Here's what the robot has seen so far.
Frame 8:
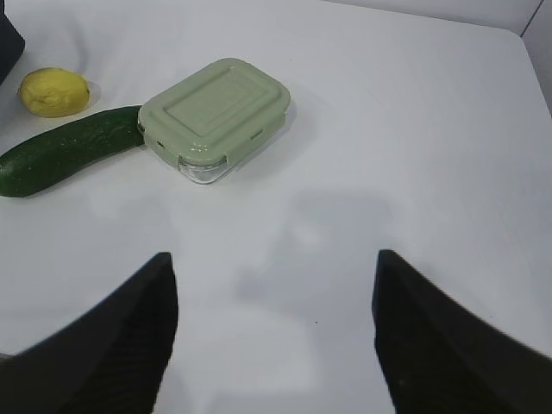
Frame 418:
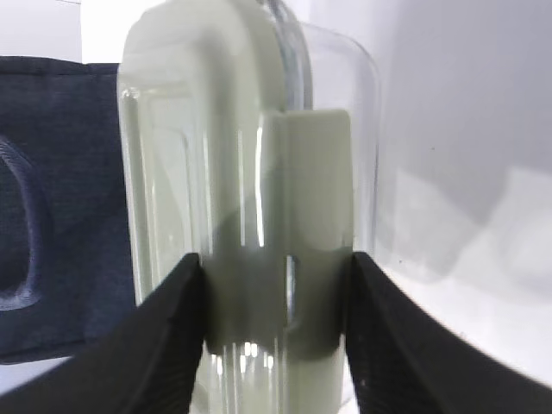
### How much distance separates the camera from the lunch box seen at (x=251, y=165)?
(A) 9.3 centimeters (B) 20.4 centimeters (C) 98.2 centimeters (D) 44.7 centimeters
(A)

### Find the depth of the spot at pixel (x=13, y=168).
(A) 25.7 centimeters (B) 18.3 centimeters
(A)

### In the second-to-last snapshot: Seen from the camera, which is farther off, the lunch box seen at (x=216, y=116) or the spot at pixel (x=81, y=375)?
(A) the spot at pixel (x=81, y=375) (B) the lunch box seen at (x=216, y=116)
(B)

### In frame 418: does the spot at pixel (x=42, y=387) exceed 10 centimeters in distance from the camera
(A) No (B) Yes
(A)

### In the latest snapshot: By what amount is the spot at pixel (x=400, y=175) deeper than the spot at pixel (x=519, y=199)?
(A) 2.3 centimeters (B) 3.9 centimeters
(B)

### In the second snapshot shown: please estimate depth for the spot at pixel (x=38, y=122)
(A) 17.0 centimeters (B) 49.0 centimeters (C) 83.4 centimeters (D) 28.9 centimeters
(D)

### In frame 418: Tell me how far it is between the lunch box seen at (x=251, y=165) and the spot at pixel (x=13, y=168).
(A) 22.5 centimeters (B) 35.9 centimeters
(A)

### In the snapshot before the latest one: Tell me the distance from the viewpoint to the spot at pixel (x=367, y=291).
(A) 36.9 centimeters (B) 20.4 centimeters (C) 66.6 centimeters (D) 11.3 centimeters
(A)

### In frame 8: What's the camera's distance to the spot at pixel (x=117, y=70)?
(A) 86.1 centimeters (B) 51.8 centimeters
(B)

